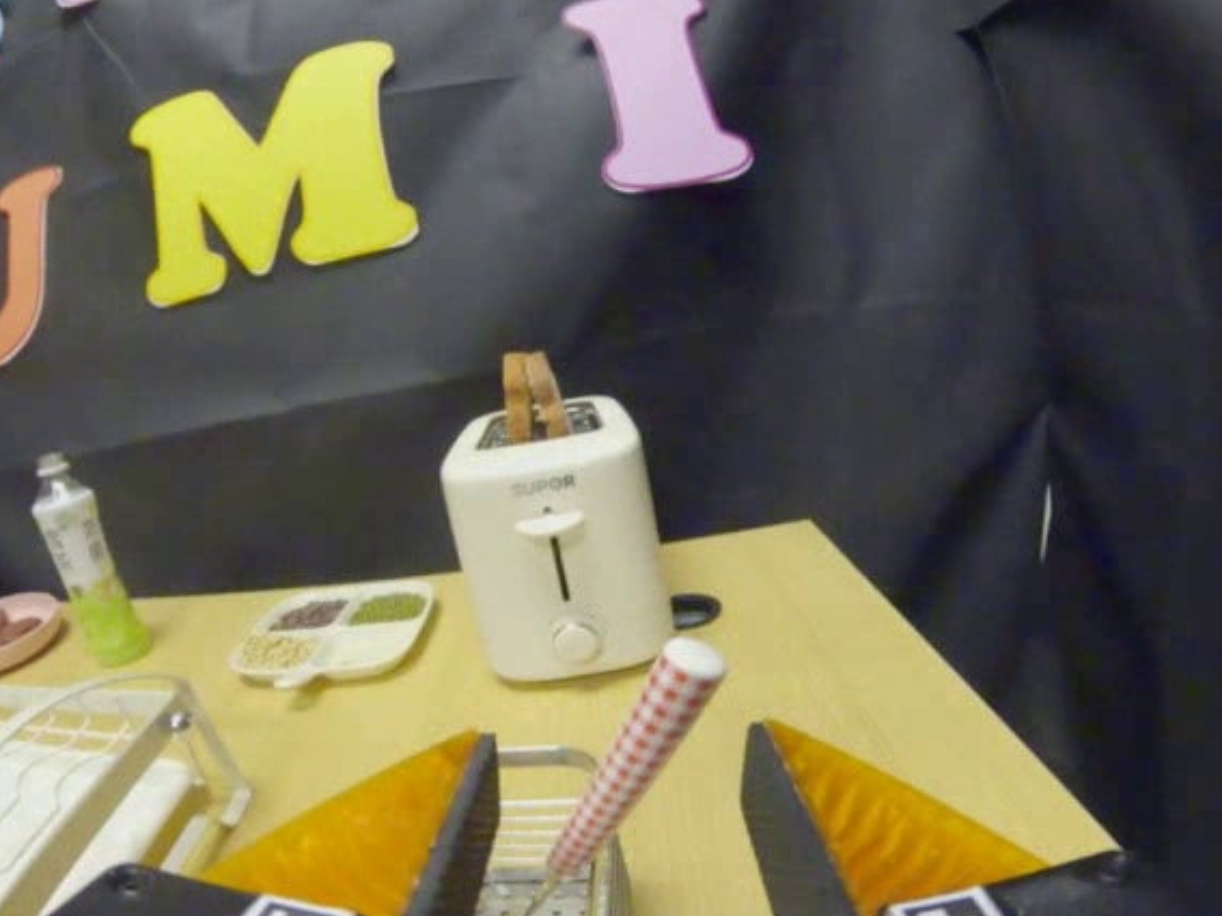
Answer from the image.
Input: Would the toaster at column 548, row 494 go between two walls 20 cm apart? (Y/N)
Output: Y.
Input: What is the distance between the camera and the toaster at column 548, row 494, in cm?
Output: 39 cm.
